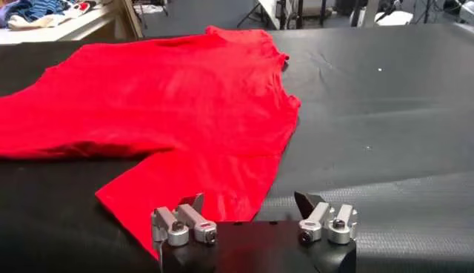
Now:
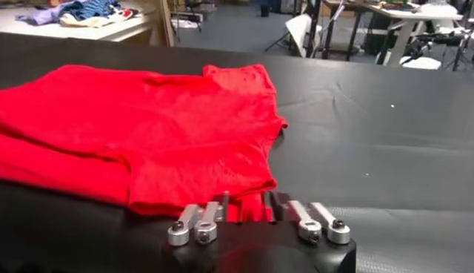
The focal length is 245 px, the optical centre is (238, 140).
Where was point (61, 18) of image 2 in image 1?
[9, 22]
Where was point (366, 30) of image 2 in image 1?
out of view
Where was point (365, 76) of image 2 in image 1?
[347, 41]
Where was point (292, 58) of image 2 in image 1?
[270, 33]
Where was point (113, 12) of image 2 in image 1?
[68, 7]
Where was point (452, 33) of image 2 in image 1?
out of view
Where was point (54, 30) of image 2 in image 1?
[4, 36]
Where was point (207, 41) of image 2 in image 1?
[175, 24]
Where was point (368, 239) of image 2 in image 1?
[379, 215]
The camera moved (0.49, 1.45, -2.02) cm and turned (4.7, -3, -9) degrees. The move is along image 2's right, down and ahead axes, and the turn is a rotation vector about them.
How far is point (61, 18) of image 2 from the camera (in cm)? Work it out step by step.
Match in image 1: (9, 22)
Lens distortion: small
Without the rotation = (9, 22) rotated by (-4.7, 3, 9) degrees = (58, 20)
Disparity in x = 58 - 61 = -3 px, too small to triangulate
Depth: about 93.2 cm
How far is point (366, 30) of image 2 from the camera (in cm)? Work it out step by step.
Match in image 1: out of view, so can't triangulate
Depth: about 345.4 cm
